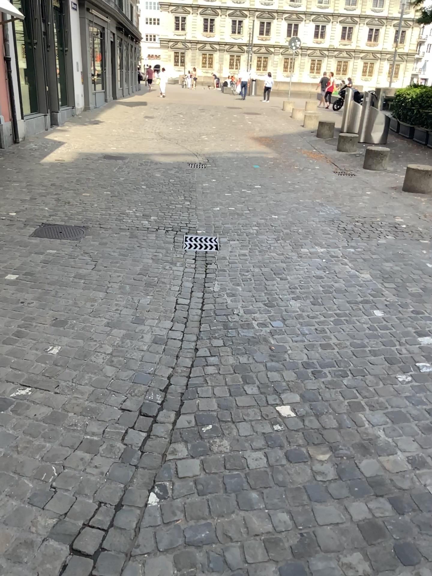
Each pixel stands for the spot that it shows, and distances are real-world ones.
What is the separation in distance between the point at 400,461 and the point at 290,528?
651 mm

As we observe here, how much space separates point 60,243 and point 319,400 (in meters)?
3.12

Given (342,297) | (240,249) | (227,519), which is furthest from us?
(240,249)

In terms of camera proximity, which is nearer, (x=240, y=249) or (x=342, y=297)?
(x=342, y=297)

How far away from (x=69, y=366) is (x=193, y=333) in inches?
33.9

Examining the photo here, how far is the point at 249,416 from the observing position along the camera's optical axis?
2.42 meters

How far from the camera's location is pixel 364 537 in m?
1.77

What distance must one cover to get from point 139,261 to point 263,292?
122 cm

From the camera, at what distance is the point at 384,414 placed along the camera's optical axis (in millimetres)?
2432

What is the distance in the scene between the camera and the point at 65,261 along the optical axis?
166 inches

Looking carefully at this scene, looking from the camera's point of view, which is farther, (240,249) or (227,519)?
(240,249)

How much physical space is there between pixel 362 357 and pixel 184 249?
7.57 feet

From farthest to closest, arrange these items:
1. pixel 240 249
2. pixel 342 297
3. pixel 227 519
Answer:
pixel 240 249 > pixel 342 297 > pixel 227 519

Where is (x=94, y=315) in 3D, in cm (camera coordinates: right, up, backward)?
(-84, -23, -332)

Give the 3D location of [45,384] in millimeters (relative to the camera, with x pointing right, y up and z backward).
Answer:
(-908, -550, -2553)

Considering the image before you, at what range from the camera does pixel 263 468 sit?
2.09m

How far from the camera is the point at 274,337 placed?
3188 mm

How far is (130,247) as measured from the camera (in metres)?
4.68

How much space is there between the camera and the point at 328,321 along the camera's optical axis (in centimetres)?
339

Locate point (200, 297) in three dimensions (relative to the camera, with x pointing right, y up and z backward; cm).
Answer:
(-12, -12, -376)

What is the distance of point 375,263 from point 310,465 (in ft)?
9.28

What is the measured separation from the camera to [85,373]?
2676 mm
